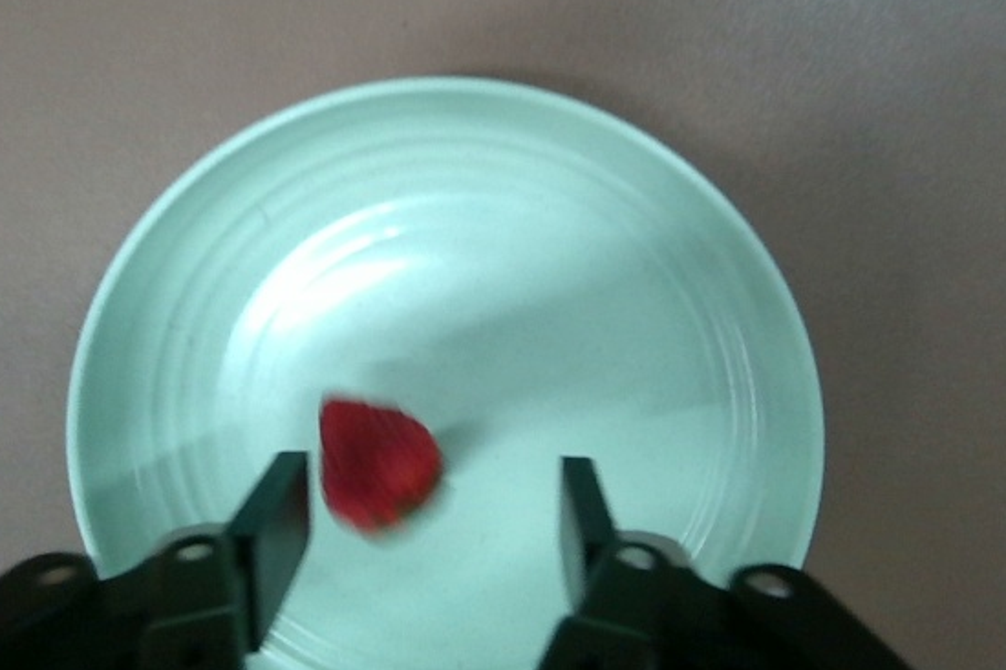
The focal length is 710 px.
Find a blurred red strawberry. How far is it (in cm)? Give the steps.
Pixel: (379, 462)
Edges: (380, 403), (385, 533)
Size in pixels = √((385 − 380)² + (533 − 403)²) = 130 px
Real size ≈ 3.2 cm
Distance from the camera = focal length × real size ÷ size in pixels = 710 × 3.2 ÷ 130 = 17.5 cm
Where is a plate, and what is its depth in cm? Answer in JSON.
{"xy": [492, 220], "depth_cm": 19.7}
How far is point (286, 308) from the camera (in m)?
0.202
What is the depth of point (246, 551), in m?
0.120
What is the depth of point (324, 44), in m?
0.197
